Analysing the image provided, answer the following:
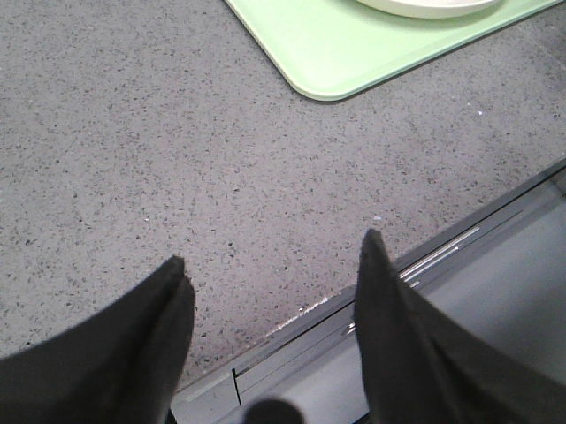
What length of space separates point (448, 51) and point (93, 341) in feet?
1.296

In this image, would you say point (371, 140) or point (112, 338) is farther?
point (371, 140)

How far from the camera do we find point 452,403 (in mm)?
69

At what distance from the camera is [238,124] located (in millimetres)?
337

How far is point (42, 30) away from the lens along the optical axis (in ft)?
1.219

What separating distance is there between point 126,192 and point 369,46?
0.788ft

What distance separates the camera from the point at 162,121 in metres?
0.333

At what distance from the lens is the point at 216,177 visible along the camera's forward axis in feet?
1.025

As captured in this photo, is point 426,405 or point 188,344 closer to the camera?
point 426,405

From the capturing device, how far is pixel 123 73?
35.4 cm

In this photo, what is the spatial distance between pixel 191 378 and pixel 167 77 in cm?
23.1

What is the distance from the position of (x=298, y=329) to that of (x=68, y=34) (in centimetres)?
30.7

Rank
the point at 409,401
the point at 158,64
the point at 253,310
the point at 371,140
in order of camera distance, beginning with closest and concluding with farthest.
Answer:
the point at 409,401 < the point at 253,310 < the point at 371,140 < the point at 158,64

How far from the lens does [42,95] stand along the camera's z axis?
33.7cm

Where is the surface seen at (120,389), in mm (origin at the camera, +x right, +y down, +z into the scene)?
(-28, 34, 75)

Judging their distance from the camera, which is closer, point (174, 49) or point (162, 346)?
point (162, 346)

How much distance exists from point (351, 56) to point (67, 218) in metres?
0.259

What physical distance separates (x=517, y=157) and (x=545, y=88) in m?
0.085

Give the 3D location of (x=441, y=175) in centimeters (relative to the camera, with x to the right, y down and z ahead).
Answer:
(11.8, -1.3, 32.6)

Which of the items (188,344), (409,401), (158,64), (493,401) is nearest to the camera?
(493,401)

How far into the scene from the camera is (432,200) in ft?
1.030

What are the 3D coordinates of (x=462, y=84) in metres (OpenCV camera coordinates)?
(0.153, -0.093, 0.373)

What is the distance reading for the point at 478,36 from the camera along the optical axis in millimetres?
396
